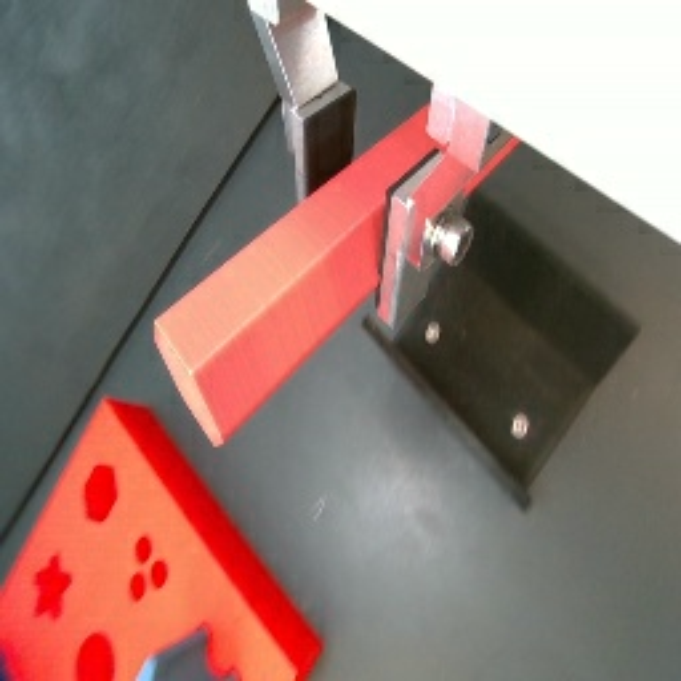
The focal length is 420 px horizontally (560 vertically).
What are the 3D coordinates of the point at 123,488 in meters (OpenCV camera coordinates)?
(-0.165, 0.086, 0.326)

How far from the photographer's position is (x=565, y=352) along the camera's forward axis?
274mm

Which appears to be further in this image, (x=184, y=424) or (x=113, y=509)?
(x=184, y=424)

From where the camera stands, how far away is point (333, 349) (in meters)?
0.340

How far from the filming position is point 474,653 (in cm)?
27.2

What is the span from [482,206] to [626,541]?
0.182 metres

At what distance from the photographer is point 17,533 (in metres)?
0.424

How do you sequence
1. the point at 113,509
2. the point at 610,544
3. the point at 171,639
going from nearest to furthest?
the point at 610,544
the point at 171,639
the point at 113,509

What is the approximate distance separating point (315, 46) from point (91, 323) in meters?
0.354

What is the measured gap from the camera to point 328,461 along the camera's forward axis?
1.071 feet

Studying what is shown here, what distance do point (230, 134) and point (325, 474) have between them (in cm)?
25.0

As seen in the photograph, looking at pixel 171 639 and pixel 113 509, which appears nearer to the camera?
pixel 171 639

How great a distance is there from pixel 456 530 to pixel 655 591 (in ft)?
0.378

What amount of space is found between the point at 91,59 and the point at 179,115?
0.241ft

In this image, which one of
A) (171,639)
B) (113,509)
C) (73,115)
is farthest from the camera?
(73,115)

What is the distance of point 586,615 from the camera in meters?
0.255

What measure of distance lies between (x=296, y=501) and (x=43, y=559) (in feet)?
0.704

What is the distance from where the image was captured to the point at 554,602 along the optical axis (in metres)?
0.261

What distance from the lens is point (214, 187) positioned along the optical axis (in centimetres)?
39.7

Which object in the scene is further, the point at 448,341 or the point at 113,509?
the point at 113,509

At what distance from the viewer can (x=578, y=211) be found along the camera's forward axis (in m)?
0.294

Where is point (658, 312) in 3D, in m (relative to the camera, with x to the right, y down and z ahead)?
(0.212, -0.015, 0.268)

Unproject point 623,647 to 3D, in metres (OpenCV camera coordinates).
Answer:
(0.174, 0.136, 0.246)
